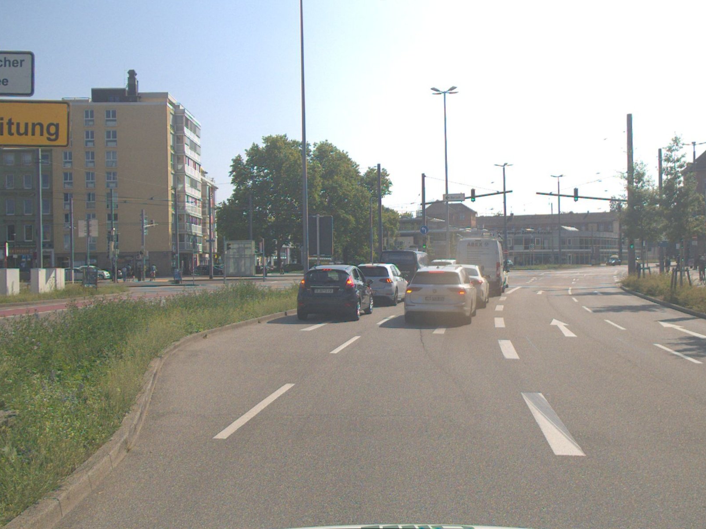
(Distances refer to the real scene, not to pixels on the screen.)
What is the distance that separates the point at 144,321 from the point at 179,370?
2.61m

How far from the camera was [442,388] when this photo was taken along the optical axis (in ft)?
29.0

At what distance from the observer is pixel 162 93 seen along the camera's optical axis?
558cm

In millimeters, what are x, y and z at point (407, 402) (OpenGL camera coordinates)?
(589, -1433, -7749)

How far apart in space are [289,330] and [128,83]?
35.9ft

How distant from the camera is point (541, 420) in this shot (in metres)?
6.86

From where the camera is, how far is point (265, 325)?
1741 centimetres

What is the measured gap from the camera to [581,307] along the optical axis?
24603mm

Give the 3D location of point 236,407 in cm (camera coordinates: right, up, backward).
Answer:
(-123, -145, -762)

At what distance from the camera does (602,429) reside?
21.6 ft

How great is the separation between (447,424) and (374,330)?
30.7 feet

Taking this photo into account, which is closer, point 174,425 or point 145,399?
point 174,425

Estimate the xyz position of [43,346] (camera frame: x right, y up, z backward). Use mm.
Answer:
(-4491, -1140, -10528)

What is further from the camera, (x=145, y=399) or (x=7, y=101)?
(x=145, y=399)

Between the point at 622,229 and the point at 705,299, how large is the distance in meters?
16.4

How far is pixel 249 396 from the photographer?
8306 millimetres

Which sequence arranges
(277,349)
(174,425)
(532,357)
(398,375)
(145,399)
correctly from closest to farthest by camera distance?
1. (174,425)
2. (145,399)
3. (398,375)
4. (532,357)
5. (277,349)

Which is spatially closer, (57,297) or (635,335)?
(635,335)

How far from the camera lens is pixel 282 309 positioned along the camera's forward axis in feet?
68.0

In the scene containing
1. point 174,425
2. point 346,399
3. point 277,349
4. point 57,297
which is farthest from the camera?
point 57,297

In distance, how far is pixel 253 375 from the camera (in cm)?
981

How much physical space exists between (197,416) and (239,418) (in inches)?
18.0

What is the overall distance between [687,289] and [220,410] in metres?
22.0
